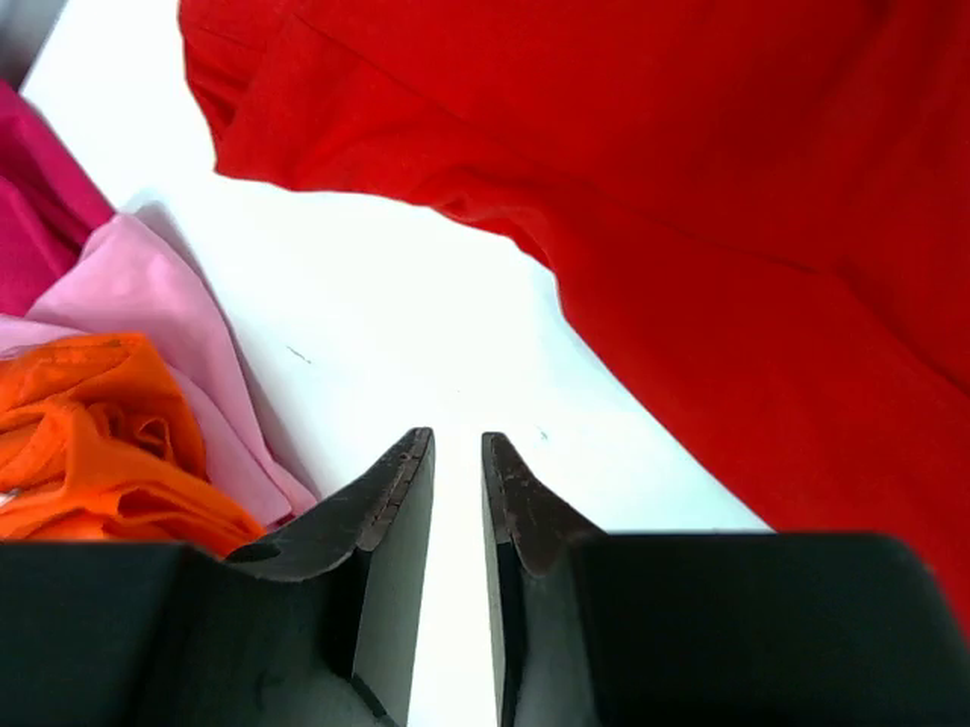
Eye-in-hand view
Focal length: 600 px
Q1. Which way is the red cloth near 735,177 from the fingertips, left or right, and how far?
A1. 9.1 cm right

